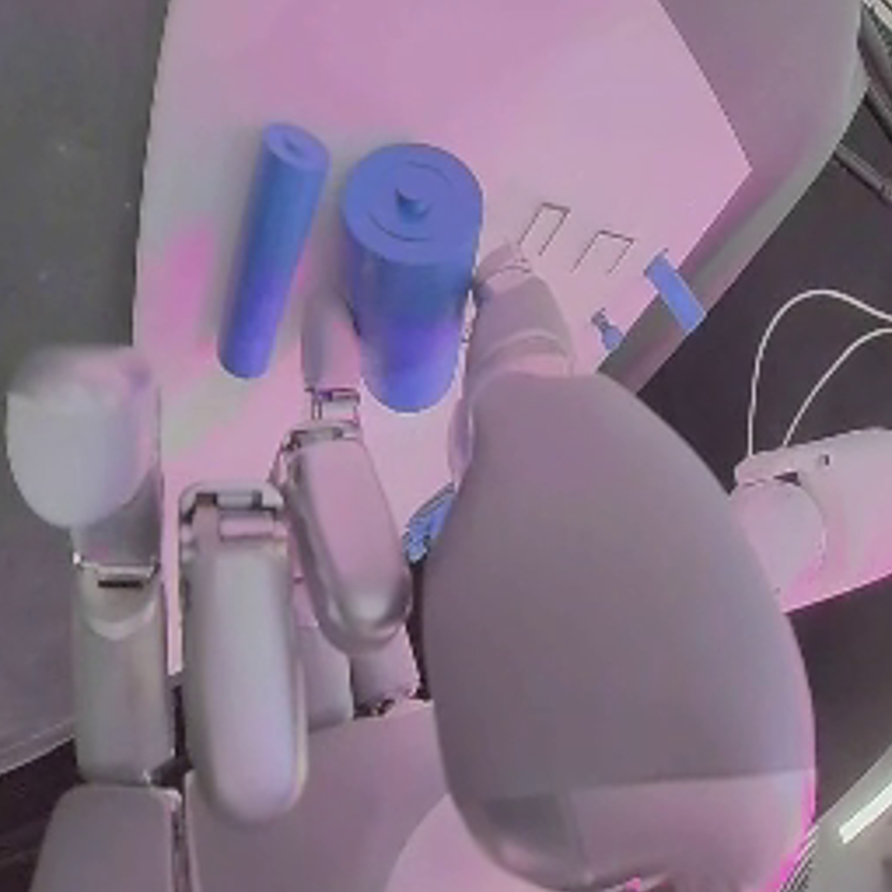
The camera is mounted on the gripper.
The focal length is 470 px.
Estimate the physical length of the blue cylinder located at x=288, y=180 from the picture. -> 1.9 inches
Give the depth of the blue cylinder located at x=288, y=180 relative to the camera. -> 3.2 inches
